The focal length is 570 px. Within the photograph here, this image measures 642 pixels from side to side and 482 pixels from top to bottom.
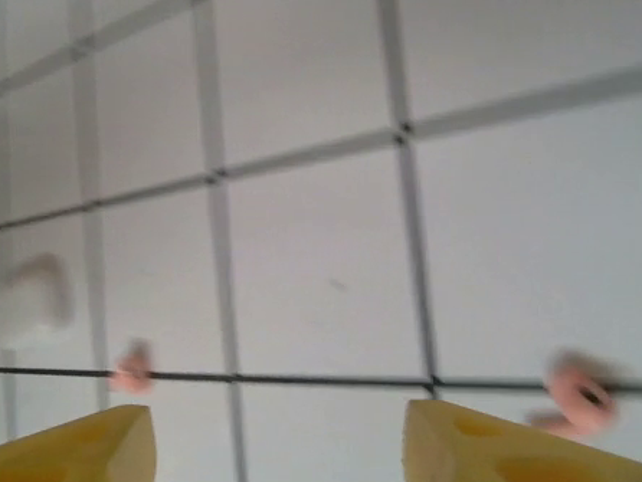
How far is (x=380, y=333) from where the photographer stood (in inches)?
9.45

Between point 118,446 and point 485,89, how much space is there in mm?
190

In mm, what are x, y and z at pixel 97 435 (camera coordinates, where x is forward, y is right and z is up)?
(76, -31, -27)

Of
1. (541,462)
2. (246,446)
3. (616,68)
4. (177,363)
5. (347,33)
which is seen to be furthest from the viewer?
(177,363)

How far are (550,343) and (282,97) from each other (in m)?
0.153

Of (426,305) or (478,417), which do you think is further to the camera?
(426,305)

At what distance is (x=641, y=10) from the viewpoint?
19.5cm

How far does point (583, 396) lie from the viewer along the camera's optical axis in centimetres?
20.2

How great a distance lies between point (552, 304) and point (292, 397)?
0.118m

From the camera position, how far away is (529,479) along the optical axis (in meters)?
0.074

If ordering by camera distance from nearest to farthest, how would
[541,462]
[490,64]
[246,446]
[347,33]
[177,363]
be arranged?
[541,462], [490,64], [347,33], [246,446], [177,363]

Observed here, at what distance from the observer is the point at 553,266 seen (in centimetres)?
20.8

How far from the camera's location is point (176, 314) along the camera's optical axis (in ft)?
0.976

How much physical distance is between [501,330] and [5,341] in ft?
1.080

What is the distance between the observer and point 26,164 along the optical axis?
0.368 m

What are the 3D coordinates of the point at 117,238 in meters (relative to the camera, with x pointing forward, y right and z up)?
(0.321, -0.119, 0.002)

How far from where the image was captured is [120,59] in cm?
32.1

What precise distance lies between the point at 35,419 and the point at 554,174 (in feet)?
1.118

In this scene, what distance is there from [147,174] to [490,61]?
18.7cm

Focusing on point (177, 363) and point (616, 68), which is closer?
point (616, 68)

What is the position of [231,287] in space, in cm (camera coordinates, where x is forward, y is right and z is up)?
(27.9, -4.5, -2.3)

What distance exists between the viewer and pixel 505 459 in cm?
7.3

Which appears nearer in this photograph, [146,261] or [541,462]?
[541,462]
